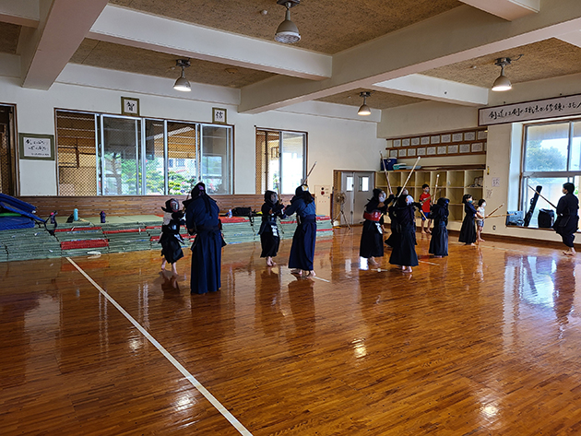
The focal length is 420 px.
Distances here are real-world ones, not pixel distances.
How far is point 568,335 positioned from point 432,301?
4.79 feet

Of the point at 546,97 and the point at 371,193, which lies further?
the point at 371,193

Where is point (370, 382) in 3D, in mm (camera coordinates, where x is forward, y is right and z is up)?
(3045, 578, -1189)

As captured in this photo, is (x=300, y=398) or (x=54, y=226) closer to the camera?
(x=300, y=398)

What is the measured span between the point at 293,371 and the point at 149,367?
1.11m

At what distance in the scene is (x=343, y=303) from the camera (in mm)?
5020

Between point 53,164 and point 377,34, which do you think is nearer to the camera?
point 377,34

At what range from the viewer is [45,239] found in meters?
7.62

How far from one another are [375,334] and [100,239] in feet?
20.2

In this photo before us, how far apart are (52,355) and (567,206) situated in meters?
9.31

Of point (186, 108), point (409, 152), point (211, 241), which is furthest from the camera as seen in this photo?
point (409, 152)

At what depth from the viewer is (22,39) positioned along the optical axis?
715 cm

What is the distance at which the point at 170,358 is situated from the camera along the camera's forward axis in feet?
11.3

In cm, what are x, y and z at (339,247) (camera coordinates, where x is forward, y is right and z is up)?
(922, 108, -65)

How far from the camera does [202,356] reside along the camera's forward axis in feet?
11.4

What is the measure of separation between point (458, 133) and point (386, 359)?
10121mm

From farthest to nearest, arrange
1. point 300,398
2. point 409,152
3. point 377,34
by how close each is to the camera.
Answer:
point 409,152
point 377,34
point 300,398

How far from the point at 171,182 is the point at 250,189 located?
2174 mm

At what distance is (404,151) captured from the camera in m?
13.6

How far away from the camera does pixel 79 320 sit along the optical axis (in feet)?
14.1

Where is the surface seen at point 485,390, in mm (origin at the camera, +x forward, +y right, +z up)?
(2934, 1361, -1204)

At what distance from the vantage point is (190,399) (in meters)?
2.77

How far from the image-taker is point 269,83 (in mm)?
9891
